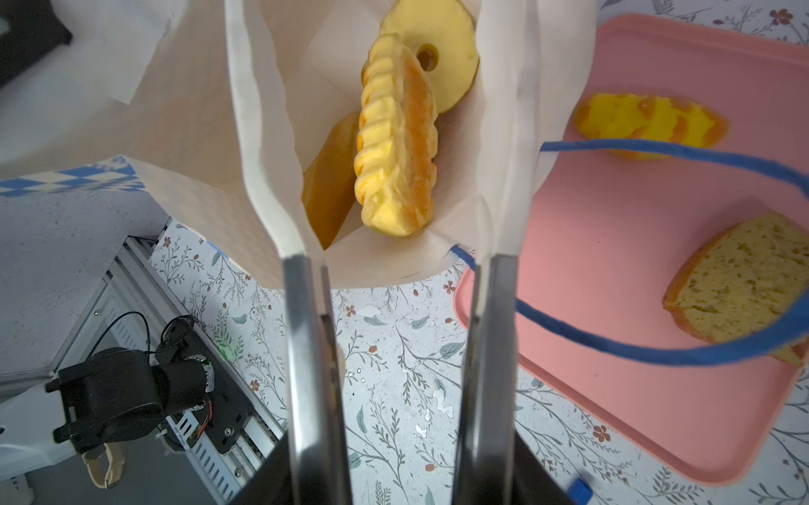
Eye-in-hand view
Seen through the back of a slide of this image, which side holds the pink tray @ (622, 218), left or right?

left

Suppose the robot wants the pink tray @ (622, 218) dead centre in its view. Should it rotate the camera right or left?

right

